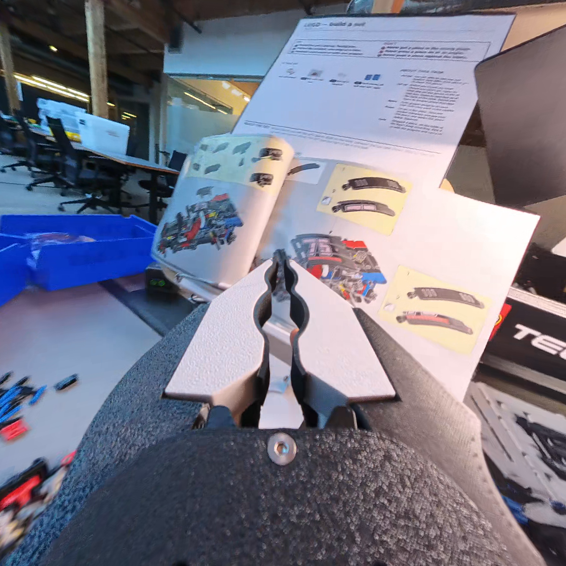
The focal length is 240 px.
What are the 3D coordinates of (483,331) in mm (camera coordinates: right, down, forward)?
(179, 43, 212)

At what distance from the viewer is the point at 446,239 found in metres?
0.230

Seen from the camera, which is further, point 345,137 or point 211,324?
point 345,137

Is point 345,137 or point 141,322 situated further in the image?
point 141,322

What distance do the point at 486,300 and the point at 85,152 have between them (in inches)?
161.90

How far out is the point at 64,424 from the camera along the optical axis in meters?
0.276

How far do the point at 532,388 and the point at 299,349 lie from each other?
0.926ft

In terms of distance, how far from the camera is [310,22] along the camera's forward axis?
36.7cm

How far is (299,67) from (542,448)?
1.746ft

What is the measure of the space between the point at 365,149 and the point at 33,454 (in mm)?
487

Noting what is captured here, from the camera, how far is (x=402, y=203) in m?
0.242

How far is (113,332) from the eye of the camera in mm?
423

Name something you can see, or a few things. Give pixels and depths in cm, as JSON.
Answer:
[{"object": "blue bin", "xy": [76, 251], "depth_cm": 48.4}]

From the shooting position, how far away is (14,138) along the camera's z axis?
383.5cm

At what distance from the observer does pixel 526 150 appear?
23.2 centimetres

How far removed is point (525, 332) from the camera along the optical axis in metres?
0.222

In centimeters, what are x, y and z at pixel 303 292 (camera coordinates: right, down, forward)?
(0.9, 0.4, 10.4)

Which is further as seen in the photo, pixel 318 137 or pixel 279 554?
pixel 318 137
